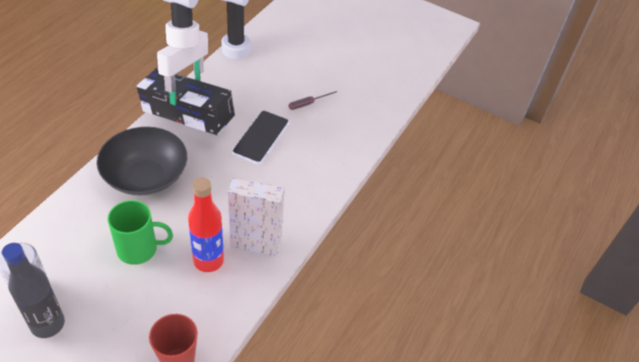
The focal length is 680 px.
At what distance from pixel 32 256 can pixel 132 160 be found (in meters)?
0.361

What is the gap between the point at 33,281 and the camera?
1083 millimetres

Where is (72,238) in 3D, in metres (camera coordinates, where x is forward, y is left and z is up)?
(1.332, 0.483, -0.112)

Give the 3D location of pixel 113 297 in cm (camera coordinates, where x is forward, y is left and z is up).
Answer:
(125.6, 38.0, -21.5)

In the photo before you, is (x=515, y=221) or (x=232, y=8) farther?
(x=515, y=221)

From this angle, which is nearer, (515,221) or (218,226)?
(218,226)

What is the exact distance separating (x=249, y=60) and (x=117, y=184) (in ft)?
1.629

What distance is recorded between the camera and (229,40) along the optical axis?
168.1 centimetres

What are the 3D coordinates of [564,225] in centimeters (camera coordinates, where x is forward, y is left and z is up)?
(250.9, -91.0, -16.5)

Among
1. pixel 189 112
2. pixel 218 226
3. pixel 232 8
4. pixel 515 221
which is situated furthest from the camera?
pixel 515 221

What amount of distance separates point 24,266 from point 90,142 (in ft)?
5.294

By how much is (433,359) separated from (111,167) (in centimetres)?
120.8

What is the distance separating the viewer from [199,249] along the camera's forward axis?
4.095 feet

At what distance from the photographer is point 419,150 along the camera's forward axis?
269.5 cm

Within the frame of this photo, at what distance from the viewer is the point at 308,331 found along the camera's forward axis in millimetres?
2154

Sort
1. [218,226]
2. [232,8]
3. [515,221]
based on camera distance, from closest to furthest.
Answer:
[218,226] → [232,8] → [515,221]

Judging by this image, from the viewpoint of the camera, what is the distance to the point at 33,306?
111.2cm

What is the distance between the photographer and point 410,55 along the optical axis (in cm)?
177.0

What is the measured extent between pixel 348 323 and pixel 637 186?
1.332 m

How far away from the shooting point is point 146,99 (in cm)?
148.7

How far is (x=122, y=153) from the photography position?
4.780ft

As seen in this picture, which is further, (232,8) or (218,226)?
(232,8)

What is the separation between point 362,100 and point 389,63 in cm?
16.3
